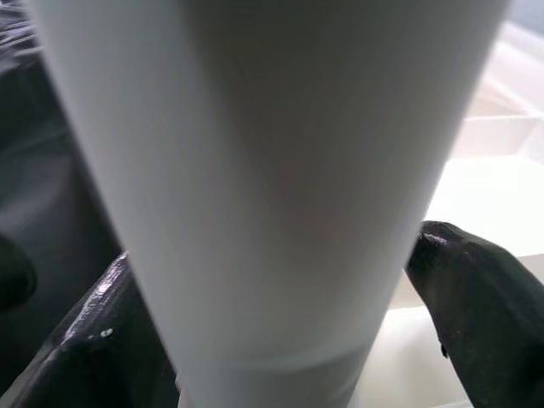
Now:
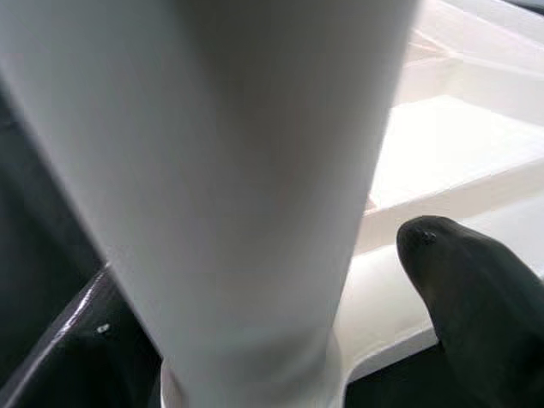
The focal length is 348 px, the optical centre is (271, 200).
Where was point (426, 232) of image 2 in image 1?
on the gripper
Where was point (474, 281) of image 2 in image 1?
on the gripper
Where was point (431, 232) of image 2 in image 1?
on the gripper
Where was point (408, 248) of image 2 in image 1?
on the gripper
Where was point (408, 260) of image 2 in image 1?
on the gripper
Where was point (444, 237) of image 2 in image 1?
on the gripper
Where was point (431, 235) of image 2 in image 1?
on the gripper
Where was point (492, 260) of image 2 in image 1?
on the gripper
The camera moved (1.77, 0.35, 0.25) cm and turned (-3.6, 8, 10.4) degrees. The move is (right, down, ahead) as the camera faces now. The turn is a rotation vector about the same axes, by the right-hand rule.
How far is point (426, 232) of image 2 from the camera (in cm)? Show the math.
Match in image 1: it moves with the camera, so can't triangulate
Depth by eye ≈ 8.7 cm
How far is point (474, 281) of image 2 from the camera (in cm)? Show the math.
Match in image 1: it moves with the camera, so can't triangulate
Depth by eye ≈ 7.0 cm
